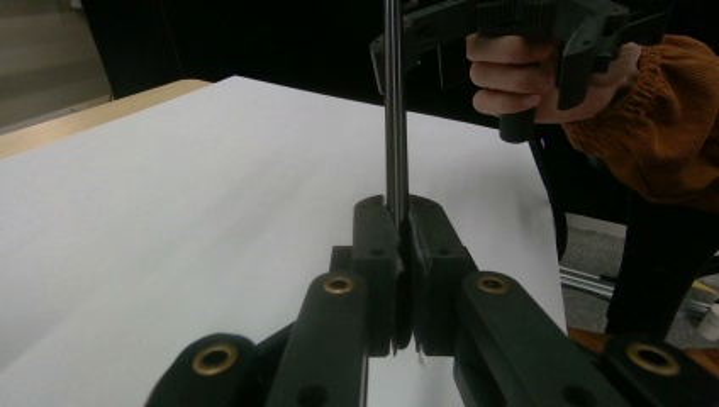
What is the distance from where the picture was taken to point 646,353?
0.056 meters

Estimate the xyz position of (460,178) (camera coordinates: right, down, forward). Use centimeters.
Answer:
(10.7, -2.6, 39.5)

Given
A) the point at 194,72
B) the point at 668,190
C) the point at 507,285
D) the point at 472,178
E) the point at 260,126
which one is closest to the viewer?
the point at 507,285

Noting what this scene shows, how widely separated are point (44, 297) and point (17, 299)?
1.4 centimetres

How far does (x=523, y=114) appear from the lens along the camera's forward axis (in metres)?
0.246

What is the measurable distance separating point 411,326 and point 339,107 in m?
0.489

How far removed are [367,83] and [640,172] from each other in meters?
0.900

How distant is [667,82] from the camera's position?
0.260 m

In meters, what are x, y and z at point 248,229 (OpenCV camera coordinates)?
(-0.089, 0.021, 0.291)

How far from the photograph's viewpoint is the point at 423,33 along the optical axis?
200 mm

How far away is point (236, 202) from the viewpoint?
320 millimetres

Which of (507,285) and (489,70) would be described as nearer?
(507,285)

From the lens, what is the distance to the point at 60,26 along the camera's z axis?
1344 mm

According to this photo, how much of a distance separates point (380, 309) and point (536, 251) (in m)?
0.270

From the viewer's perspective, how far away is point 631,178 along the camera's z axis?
29.4 centimetres

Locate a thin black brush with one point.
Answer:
(394, 111)

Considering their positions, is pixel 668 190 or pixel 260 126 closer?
pixel 668 190

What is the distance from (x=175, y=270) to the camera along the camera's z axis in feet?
0.814
